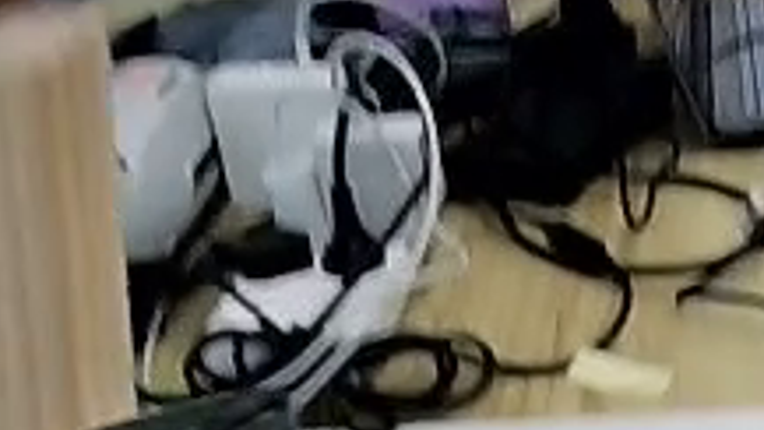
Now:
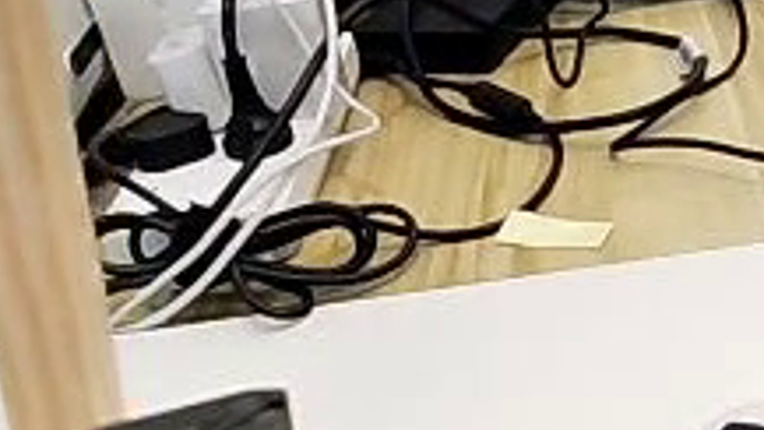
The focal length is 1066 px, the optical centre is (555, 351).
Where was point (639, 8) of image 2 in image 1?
[708, 158]
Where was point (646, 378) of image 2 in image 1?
out of view
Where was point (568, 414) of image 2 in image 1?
out of view
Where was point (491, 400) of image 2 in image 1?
out of view
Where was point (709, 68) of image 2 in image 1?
out of view
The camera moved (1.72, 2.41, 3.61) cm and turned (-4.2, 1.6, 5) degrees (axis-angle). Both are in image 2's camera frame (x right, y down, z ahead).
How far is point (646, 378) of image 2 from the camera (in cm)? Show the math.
In image 1: out of view, so can't triangulate
Depth: about 37.6 cm
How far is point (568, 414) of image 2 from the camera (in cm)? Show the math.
In image 1: out of view, so can't triangulate
Depth: about 36.7 cm
